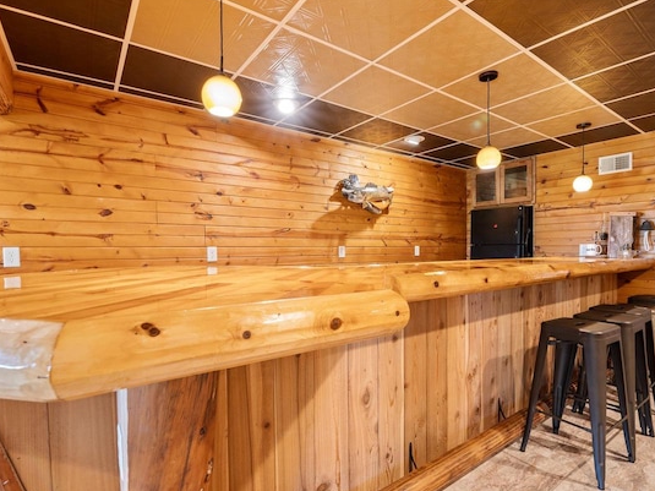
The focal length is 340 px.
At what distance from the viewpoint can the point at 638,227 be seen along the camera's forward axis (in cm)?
406

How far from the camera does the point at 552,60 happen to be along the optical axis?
2.48 metres

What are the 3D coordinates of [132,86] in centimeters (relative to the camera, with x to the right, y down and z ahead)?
(-158, -129, 274)

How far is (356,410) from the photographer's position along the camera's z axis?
1.35m

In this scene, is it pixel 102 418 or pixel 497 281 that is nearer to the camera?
pixel 102 418

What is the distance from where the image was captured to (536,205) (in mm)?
4976

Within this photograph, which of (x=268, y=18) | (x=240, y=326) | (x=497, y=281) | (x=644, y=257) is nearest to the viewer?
(x=240, y=326)

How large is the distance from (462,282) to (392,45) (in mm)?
1759

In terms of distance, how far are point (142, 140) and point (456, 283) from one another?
114 inches

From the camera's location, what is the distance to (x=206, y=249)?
3.28 meters

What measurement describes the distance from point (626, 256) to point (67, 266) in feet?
18.2

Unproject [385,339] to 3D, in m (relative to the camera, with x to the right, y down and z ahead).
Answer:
(0.25, 0.40, 1.45)

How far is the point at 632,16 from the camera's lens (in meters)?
2.03

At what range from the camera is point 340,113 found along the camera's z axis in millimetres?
3381

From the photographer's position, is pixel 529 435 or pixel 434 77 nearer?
pixel 529 435

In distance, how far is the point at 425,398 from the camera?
1.66 m

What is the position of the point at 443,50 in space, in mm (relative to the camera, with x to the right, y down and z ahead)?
(793, -1327, 2343)

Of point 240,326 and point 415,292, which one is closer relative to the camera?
point 240,326

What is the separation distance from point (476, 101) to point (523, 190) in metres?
2.59

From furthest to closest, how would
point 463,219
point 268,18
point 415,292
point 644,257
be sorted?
point 463,219
point 644,257
point 268,18
point 415,292

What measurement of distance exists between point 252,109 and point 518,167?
4.08 m

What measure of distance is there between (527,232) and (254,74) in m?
4.27

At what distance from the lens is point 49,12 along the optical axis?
1880 mm
